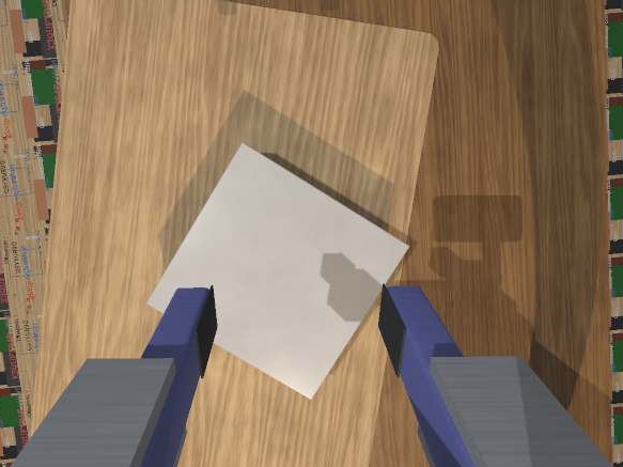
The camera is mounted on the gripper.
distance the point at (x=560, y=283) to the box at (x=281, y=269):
31 centimetres
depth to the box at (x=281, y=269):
30 centimetres
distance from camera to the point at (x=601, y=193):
40 centimetres
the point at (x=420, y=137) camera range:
37 centimetres
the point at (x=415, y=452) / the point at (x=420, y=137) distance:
34 centimetres
